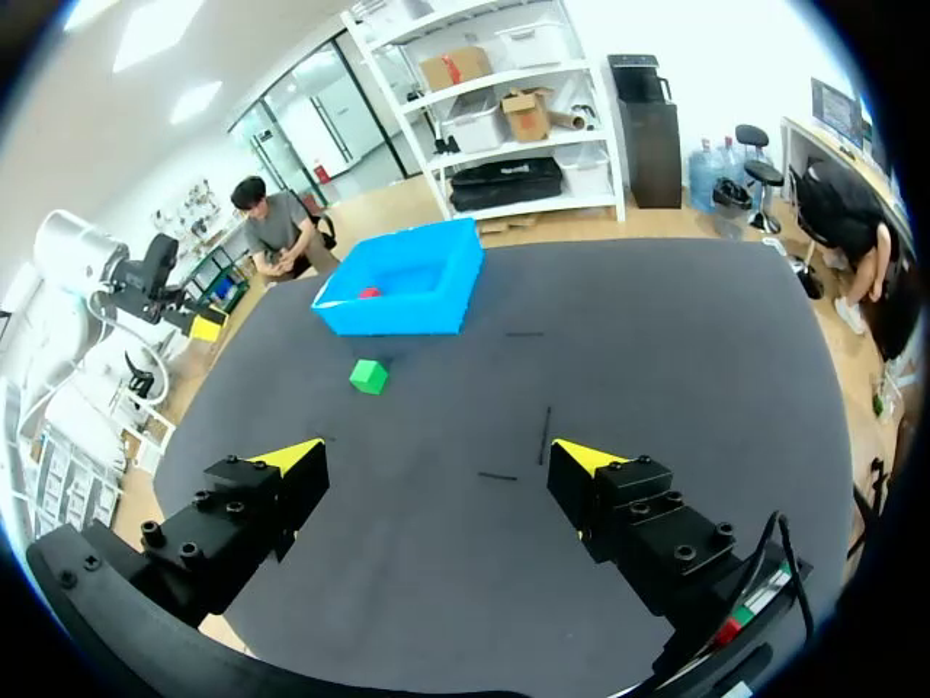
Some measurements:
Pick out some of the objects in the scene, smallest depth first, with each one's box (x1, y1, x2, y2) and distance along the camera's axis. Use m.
- green cube: [350, 359, 388, 396]; 0.358 m
- blue plastic bin: [311, 218, 484, 336]; 0.500 m
- cardboard box: [501, 89, 551, 143]; 1.193 m
- clear plastic storage box: [442, 89, 509, 153]; 1.313 m
- clear plastic storage box: [554, 143, 613, 196]; 1.391 m
- black suitcase: [450, 157, 562, 211]; 1.720 m

